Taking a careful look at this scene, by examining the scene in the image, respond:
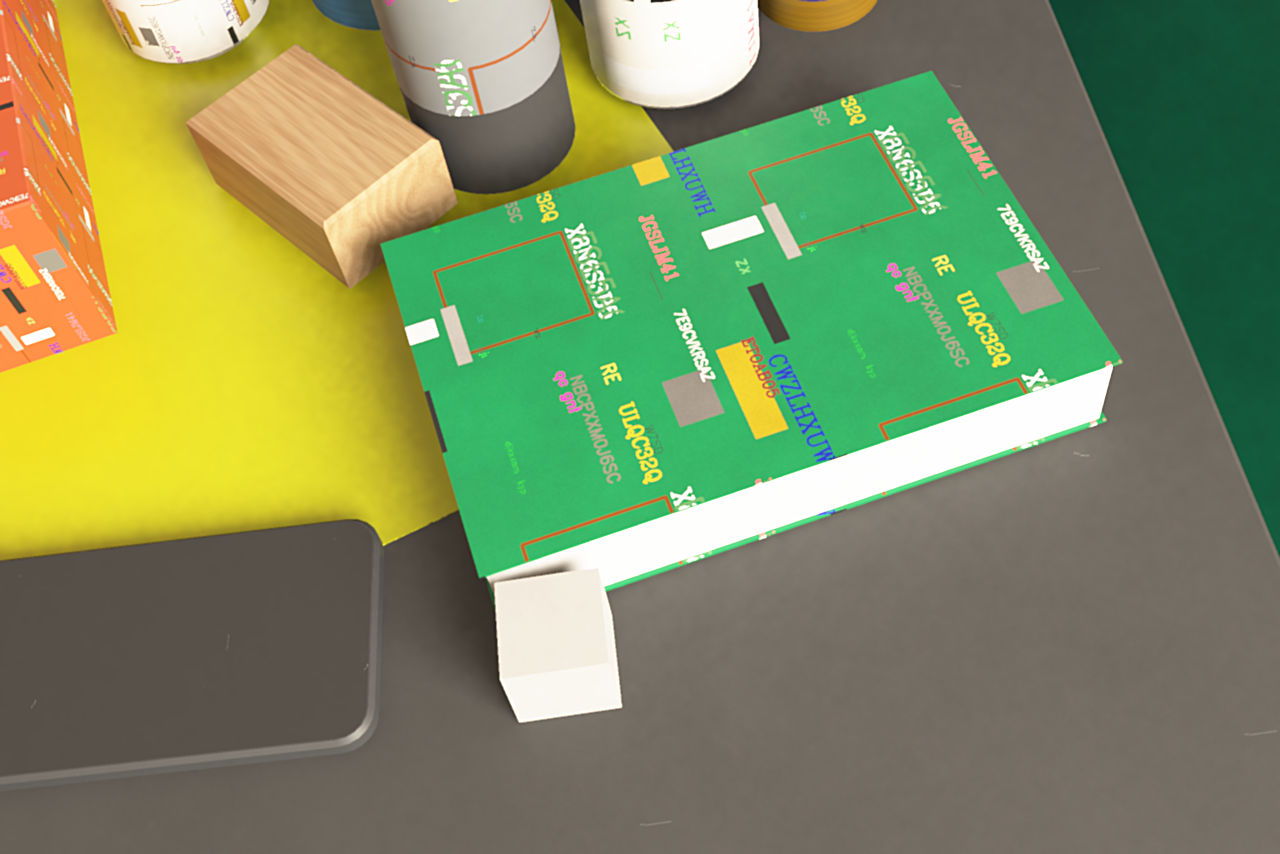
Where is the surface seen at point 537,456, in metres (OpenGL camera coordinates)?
(-0.031, -0.009, -0.441)

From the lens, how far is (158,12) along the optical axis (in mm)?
578

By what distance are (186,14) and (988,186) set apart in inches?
12.63

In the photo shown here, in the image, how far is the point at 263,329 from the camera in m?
0.522

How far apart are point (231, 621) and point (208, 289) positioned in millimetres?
144

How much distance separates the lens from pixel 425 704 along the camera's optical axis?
435 millimetres

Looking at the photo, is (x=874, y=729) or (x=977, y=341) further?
(x=977, y=341)

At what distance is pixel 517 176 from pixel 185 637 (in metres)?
0.205

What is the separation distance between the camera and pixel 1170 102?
1.517 meters

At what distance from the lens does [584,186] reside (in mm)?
500

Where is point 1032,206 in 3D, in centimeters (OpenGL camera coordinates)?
(13.8, 7.7, -51.6)

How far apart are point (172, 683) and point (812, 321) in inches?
8.76

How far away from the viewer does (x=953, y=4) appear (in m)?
0.578

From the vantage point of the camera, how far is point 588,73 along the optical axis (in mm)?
578

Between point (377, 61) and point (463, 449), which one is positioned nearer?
point (463, 449)

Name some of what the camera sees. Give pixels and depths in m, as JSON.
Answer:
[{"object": "block", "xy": [556, 645], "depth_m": 0.407}]

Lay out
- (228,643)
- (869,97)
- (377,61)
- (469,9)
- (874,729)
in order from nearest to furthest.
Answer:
1. (874,729)
2. (228,643)
3. (469,9)
4. (869,97)
5. (377,61)

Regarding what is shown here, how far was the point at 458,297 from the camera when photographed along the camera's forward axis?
18.85 inches
